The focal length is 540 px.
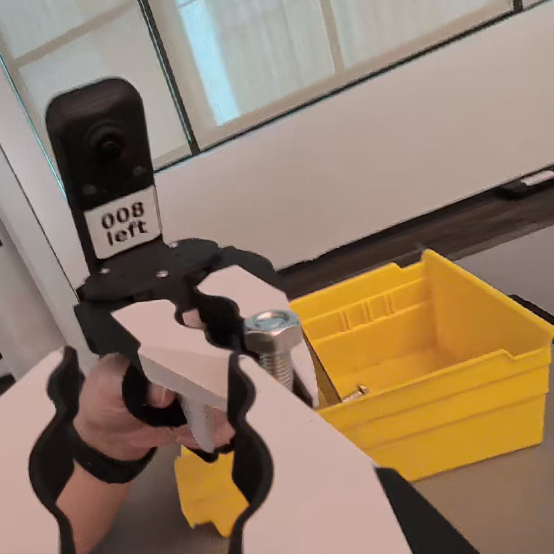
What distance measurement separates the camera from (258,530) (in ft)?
0.244

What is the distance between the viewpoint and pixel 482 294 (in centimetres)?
49.9

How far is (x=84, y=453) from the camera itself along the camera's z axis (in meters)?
0.316

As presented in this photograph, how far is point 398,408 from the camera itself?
0.409 metres

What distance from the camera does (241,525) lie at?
82mm

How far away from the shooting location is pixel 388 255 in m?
2.906

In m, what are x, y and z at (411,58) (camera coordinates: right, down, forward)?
(0.558, -0.948, 2.998)

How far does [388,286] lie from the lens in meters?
0.603

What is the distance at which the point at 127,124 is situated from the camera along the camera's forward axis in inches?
10.21

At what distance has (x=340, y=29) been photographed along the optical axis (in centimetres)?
291.6
